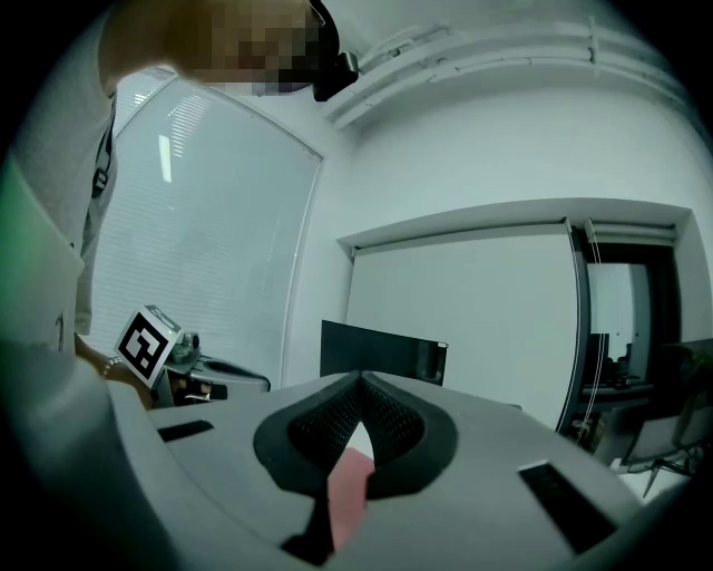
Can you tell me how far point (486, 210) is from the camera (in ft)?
2.065

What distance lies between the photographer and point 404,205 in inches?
35.35

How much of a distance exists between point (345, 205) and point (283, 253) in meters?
0.653

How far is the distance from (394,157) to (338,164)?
514 mm

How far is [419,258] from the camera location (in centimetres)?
94.6

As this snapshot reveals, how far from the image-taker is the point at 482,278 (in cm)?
70.1

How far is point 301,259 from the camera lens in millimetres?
1040

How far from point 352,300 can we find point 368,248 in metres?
0.404

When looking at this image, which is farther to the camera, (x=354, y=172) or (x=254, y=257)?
(x=354, y=172)

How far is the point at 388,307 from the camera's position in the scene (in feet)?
3.339

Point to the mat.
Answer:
[347, 485]

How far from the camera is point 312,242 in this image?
1.101 meters

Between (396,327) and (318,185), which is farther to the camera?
(318,185)

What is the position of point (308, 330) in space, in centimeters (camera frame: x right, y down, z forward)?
(-31.5, 28.2, 105.3)

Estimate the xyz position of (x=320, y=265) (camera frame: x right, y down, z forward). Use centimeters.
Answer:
(-24.9, -14.9, 114.0)

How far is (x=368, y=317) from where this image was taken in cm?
110.1

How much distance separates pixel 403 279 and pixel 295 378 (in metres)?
0.925
